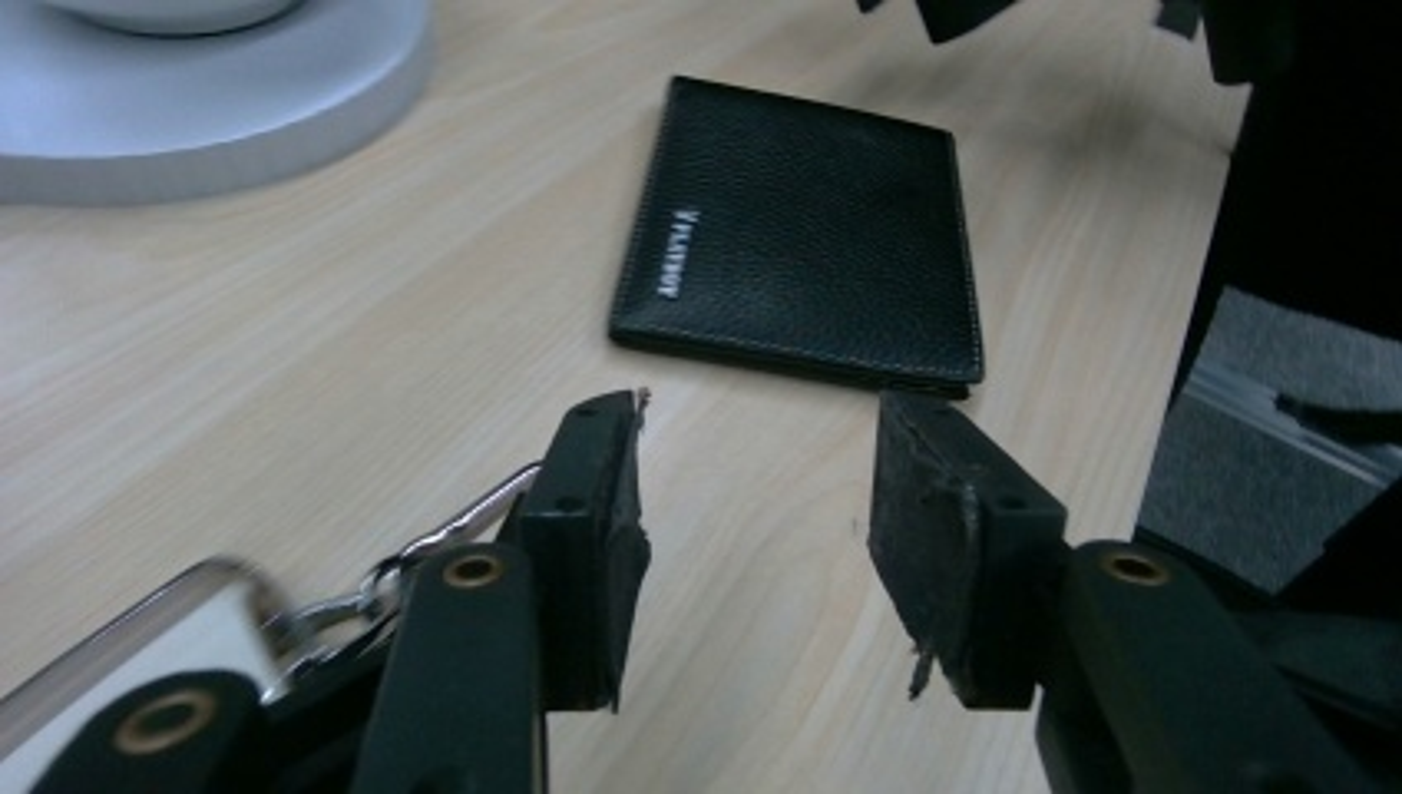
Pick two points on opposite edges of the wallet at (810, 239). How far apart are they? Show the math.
Actual size: about 10.0 cm
Edges: (639, 208), (971, 269)
Apparent size = sqrt((971 - 639)^2 + (269 - 208)^2) = 338 px
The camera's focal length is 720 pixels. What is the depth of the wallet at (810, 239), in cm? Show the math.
Distance from the camera = focal length * actual size / apparent size = 720 * 10.0 / 338 = 21.3 cm
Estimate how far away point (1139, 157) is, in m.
0.303
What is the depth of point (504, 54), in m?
0.272
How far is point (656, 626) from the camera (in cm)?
14.7
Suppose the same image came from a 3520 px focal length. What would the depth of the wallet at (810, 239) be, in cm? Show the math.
Distance from the camera = focal length * actual size / apparent size = 3520 * 10.0 / 338 = 104.1 cm
